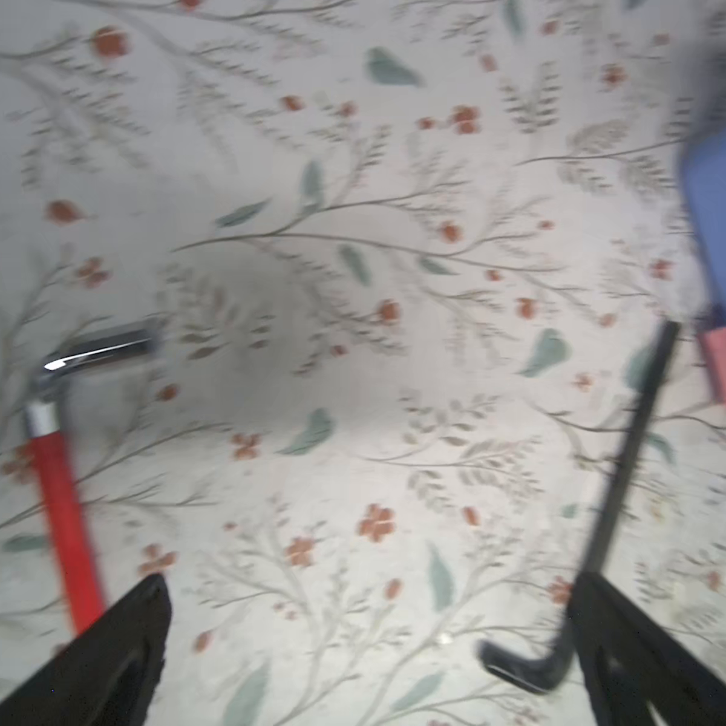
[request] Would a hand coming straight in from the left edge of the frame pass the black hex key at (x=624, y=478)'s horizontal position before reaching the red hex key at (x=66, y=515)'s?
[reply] No.
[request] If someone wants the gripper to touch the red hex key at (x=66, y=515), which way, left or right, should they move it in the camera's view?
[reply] Left.
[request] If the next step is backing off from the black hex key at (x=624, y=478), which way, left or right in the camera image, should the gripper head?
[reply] Left.
